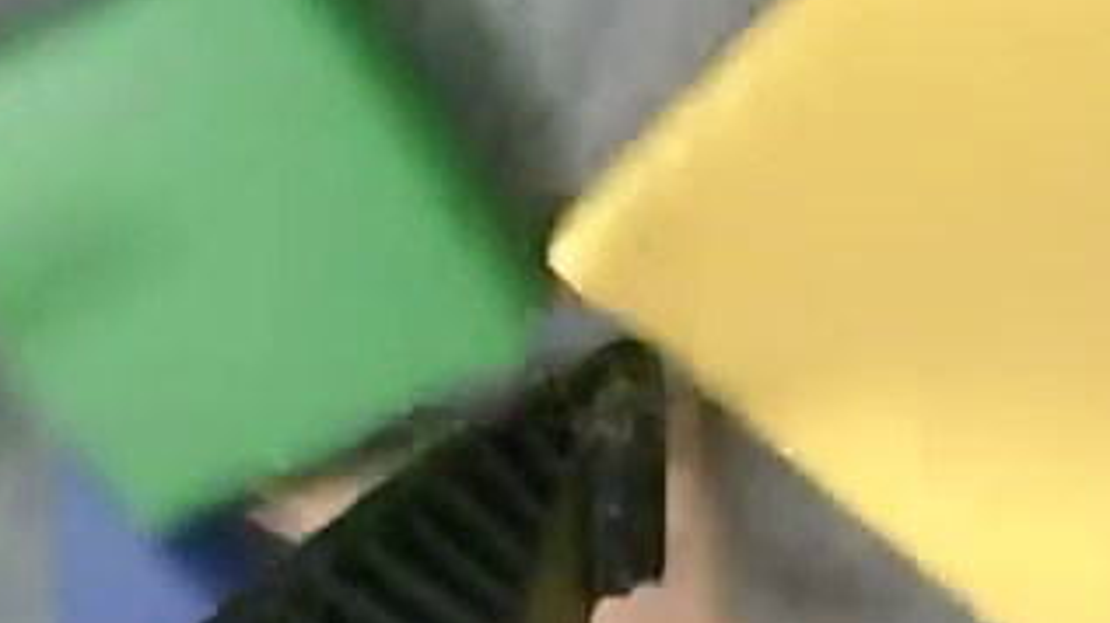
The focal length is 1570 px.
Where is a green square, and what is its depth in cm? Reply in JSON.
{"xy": [190, 211], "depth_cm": 10.9}
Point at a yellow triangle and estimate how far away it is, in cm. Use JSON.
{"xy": [1031, 141], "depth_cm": 10.5}
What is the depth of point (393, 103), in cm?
10.6
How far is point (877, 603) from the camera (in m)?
0.136
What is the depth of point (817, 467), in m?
0.119
